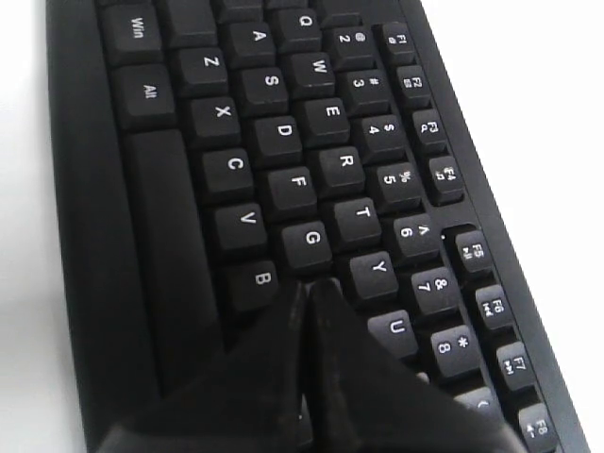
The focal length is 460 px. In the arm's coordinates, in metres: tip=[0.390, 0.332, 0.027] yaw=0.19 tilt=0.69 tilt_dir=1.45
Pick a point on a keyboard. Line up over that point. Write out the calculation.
Keyboard: at (246, 145)
Spot straight below the gripper: (290, 339)
Offset right in the image: about -0.015 m
Offset up in the image: about 0.061 m
Image right, in the arm's axes = (cos(yaw), sin(yaw)) = (cos(0.19), sin(0.19)) = (0.982, 0.189)
Image up, in the arm's axes = (-sin(yaw), cos(yaw)) = (-0.189, 0.982)
Move = offset right * image right + offset up * image up = -0.015 * (0.982, 0.189) + 0.061 * (-0.189, 0.982) = (-0.026, 0.057) m
New position = tip + move = (0.390, 0.332) + (-0.026, 0.057) = (0.364, 0.389) m
Distance to move = sqrt((-0.026)^2 + 0.057^2) = 0.063 m
Already lined up (within 0.02 m)? 0.063 >= 0.02, so no
